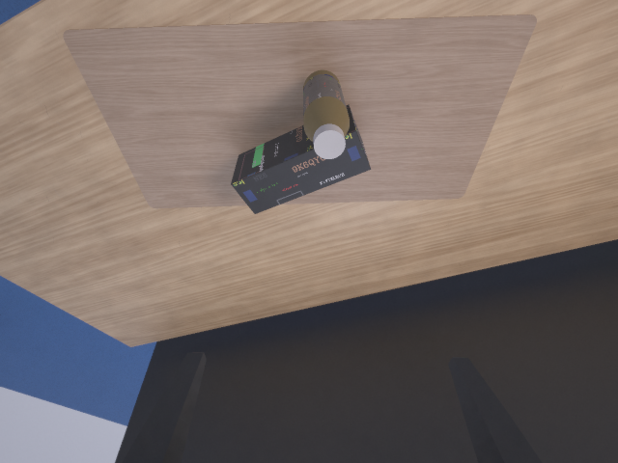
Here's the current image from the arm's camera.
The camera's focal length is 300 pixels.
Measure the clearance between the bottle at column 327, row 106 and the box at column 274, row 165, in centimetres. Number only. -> 0.7
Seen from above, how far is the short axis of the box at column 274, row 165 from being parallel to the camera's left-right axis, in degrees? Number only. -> 66
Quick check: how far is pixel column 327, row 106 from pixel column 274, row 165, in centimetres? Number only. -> 10.7
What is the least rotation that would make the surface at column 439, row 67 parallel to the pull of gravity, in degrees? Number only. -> 90
